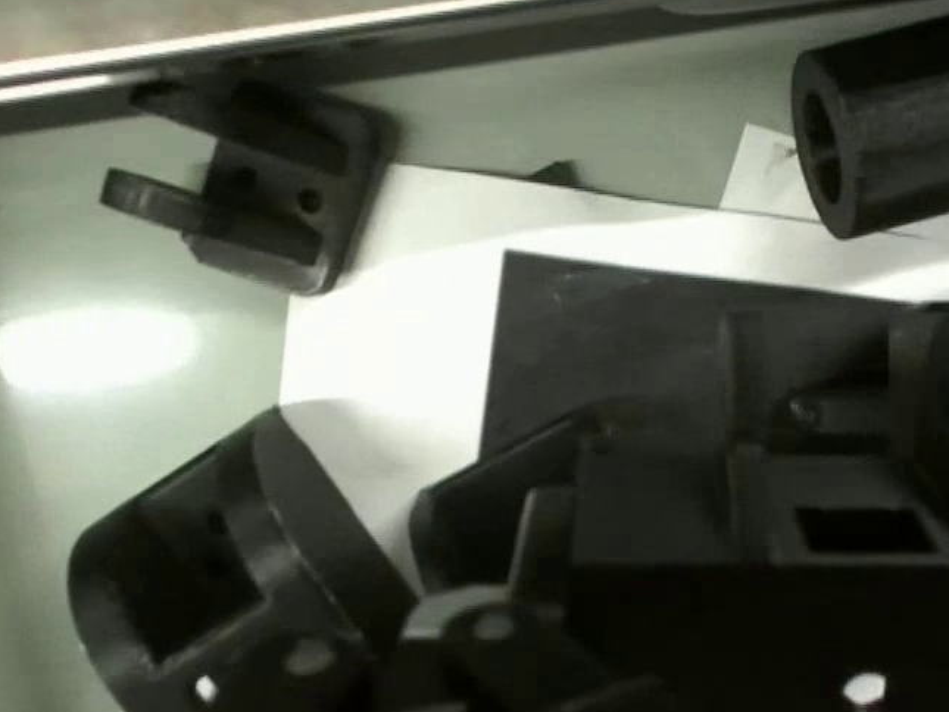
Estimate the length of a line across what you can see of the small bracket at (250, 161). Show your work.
True size: about 4.0 cm
Edge pixels: (217, 268), (274, 84)
Size in the image = sqrt((274 - 217)^2 + (268 - 84)^2) = 193 px
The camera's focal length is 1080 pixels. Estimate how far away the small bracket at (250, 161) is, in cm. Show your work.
Depth = focal length * true size / size in the image = 1080 * 4.0 / 193 = 22.4 cm
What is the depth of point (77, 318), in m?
0.237
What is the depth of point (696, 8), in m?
0.201
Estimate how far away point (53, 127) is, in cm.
22.9
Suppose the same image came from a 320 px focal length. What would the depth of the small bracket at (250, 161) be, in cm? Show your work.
Depth = focal length * true size / size in the image = 320 * 4.0 / 193 = 6.6 cm
